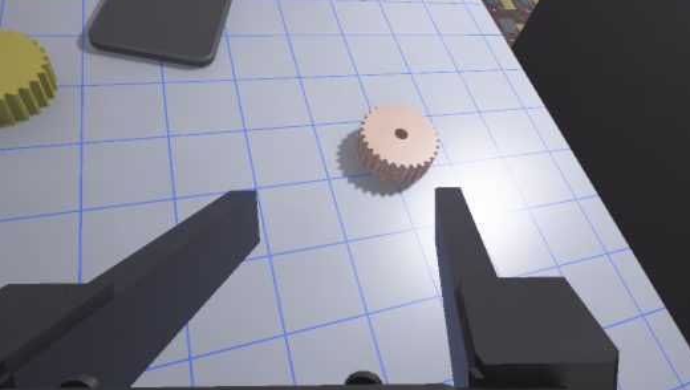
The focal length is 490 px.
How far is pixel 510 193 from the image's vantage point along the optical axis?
0.309 m

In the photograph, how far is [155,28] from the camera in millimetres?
317

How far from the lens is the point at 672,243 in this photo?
0.548 metres

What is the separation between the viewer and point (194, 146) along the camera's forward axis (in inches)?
11.28

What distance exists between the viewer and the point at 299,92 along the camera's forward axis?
0.322 meters

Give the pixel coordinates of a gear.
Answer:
(397, 143)

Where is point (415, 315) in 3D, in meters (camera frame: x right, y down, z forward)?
(0.038, 0.062, 0.256)

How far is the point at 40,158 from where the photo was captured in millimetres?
267

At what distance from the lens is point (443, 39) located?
0.380 m

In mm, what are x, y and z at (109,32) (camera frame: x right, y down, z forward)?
(-138, -98, 308)

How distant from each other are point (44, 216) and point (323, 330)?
14.1 cm

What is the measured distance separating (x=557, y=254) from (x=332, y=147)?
0.503 ft

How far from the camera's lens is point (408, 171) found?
290mm
